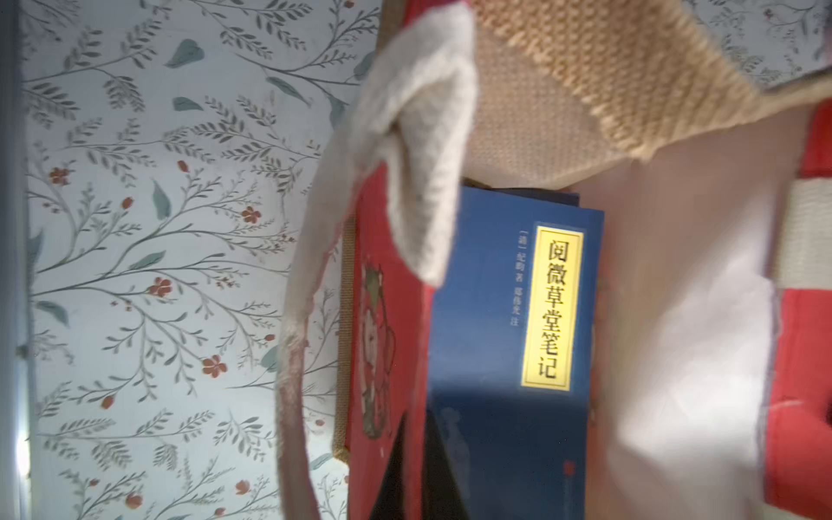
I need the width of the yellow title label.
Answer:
roughly 0.029 m
